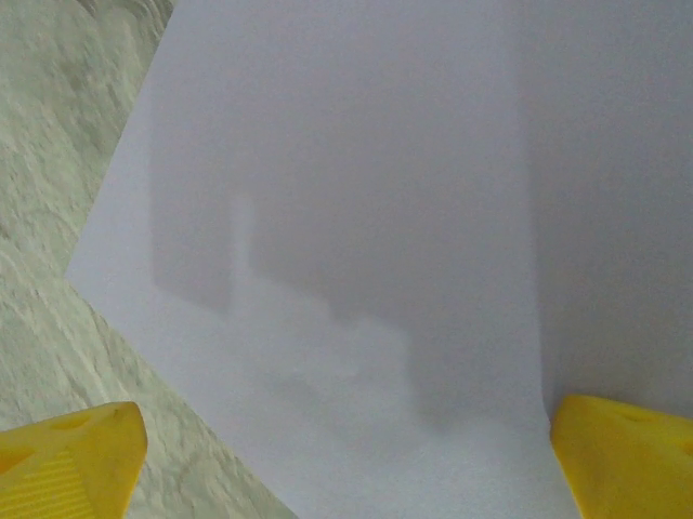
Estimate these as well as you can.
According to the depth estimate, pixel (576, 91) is 8.6 centimetres from the camera.
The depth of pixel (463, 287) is 9.8 centimetres.
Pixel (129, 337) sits 14.1 centimetres from the camera.
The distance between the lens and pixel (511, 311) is 9.5 centimetres.
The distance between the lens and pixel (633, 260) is 8.5 centimetres.
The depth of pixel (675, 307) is 8.4 centimetres.
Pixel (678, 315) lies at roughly 8.4 centimetres from the camera.
